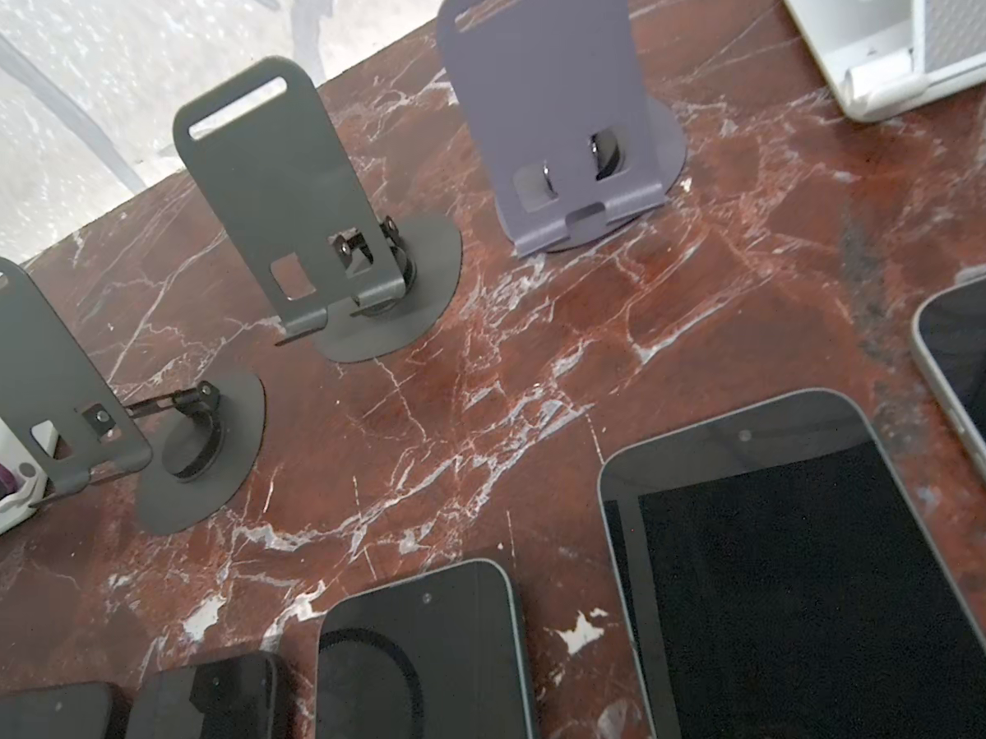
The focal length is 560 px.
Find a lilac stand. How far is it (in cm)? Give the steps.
Position in the image: (551, 99)
Edges: (469, 129), (640, 65)
Span in the image = sqrt((640 - 469)^2 + (129 - 65)^2) = 183 px
True span: about 5.9 cm
Distance = focal length * true span / span in the image = 560 * 5.9 / 183 = 18.1 cm
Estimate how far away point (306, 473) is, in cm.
23.8
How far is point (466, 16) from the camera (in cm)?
17.2
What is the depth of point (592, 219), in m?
0.21
